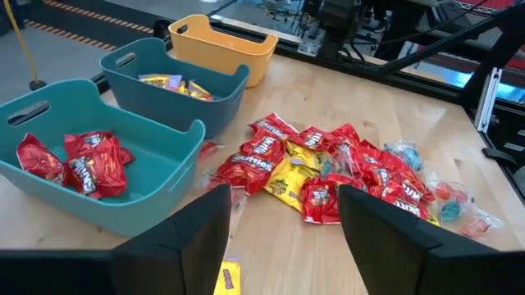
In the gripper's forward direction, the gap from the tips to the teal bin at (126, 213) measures 100 millimetres.
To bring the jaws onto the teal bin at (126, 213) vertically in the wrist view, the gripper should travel 74 millimetres down.
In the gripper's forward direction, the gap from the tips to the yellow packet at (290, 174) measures 238 millimetres.
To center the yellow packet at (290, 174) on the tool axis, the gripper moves 25 millimetres right and 102 millimetres down.
